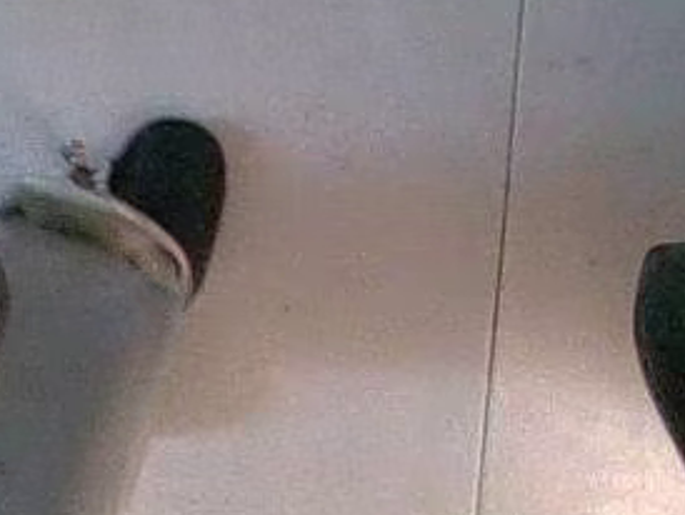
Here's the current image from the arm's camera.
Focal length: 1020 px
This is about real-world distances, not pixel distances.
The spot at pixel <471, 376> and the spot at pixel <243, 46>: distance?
9.8 inches
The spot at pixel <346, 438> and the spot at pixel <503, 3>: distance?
11.3 inches
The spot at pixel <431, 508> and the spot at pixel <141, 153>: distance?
11.4 inches
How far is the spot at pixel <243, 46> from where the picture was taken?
24.0 inches
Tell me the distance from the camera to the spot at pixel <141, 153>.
23.2 inches
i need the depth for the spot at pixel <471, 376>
25.6 inches
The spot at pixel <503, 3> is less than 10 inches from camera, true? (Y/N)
N
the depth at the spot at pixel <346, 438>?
25.7 inches
